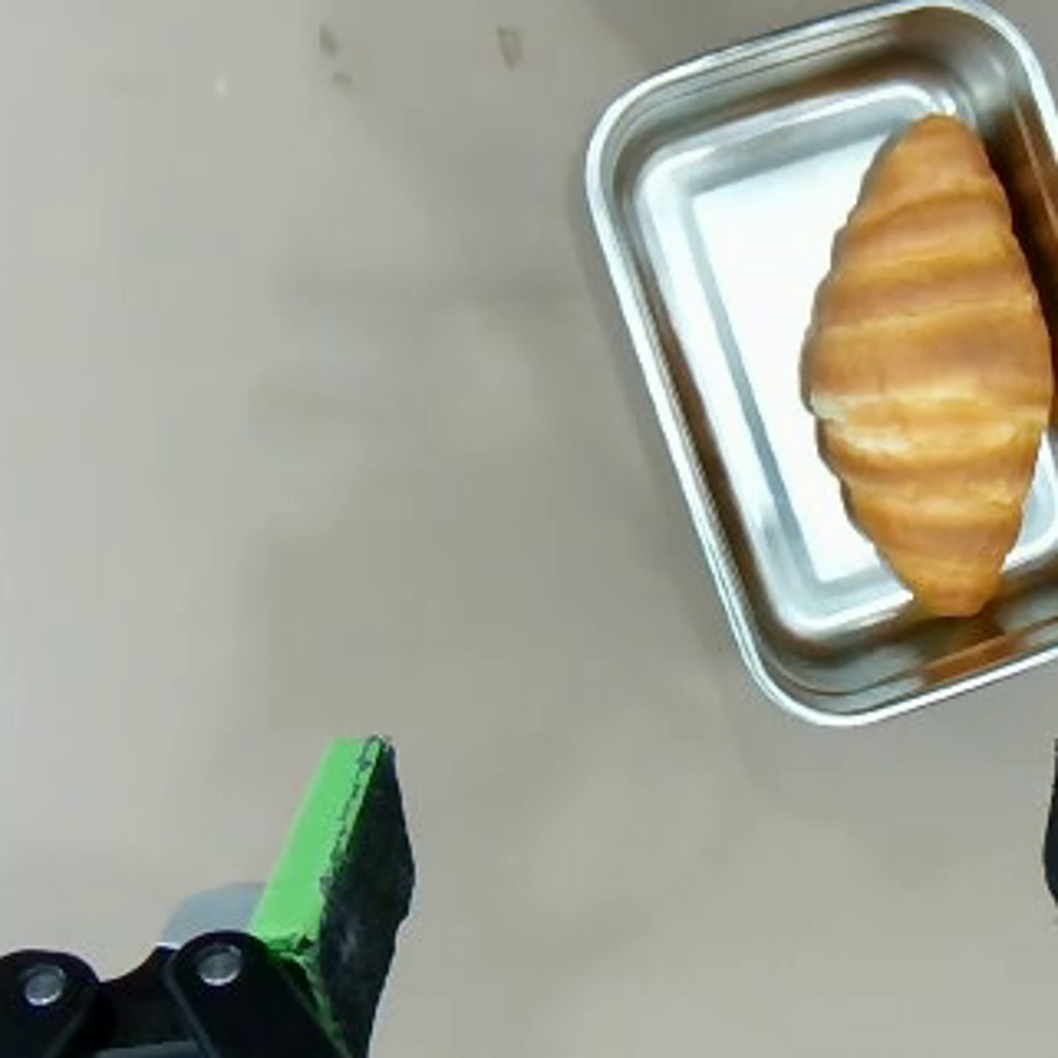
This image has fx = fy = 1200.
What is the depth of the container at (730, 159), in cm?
33.6
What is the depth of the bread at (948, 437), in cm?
35.3
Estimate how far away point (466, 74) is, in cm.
35.2
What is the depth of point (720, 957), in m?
0.386
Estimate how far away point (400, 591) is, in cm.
36.9
